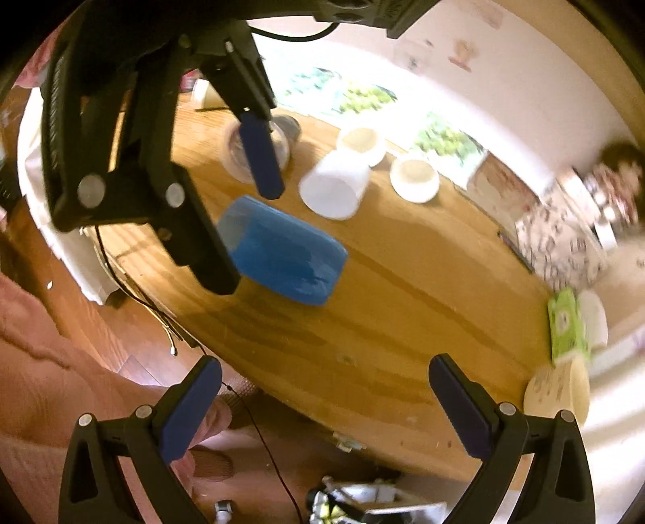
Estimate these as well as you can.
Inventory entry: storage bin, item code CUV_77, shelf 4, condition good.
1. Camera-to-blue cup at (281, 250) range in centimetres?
17.5 centimeters.
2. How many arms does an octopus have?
An octopus has eight arms.
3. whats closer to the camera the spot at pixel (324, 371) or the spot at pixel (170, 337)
The spot at pixel (324, 371).
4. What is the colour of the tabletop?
Light brown
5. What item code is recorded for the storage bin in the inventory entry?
CUV_77
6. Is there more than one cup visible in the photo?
Yes, there is more than one cup visible.
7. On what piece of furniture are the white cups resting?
On a wooden table
